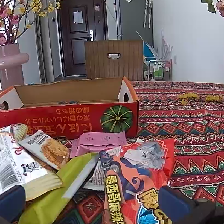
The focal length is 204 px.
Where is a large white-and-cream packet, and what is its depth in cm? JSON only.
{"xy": [4, 163], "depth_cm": 21.8}
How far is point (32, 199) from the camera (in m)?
0.195
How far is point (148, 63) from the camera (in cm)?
195.7
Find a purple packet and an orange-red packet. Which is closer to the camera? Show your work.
Purple packet: at (100, 143), depth ≈ 32.2 cm
Orange-red packet: at (136, 182), depth ≈ 20.3 cm
Depths: 20.3 < 32.2
Closer: orange-red packet
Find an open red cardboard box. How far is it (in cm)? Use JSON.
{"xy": [59, 117], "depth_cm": 35.4}
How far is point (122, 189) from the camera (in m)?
0.201
